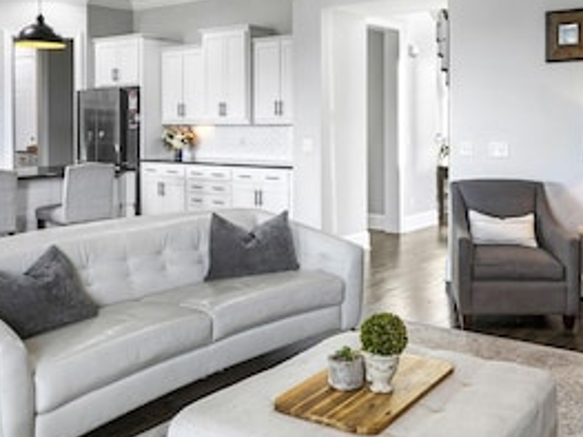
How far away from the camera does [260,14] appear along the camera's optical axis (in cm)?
781

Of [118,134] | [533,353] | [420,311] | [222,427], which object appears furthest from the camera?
[118,134]

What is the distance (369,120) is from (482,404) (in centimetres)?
653

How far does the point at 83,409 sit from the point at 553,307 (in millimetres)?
2835

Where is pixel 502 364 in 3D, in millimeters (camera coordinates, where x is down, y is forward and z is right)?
(537, 2545, 783)

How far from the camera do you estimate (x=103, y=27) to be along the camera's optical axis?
9066mm

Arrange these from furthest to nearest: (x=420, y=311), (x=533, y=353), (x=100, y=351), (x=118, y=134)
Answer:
(x=118, y=134)
(x=420, y=311)
(x=533, y=353)
(x=100, y=351)

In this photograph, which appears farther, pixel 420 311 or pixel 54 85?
pixel 54 85

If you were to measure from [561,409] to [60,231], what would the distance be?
2.54m

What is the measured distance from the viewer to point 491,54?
5381 millimetres

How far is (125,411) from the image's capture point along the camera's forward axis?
3001 millimetres

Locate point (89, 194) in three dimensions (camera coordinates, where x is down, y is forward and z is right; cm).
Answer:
(-21, 589, -159)

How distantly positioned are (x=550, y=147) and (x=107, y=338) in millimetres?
3601

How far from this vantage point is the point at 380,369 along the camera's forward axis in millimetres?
2302

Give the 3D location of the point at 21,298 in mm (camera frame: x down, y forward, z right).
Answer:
(314, 3015, -1073)

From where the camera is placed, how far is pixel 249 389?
7.95 ft

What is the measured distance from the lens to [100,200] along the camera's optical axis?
5995 mm

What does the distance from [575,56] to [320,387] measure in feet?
12.0

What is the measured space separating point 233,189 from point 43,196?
2014mm

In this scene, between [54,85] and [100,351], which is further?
[54,85]

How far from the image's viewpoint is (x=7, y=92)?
28.7ft

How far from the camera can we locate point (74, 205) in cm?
579

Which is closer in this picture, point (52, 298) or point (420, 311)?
point (52, 298)
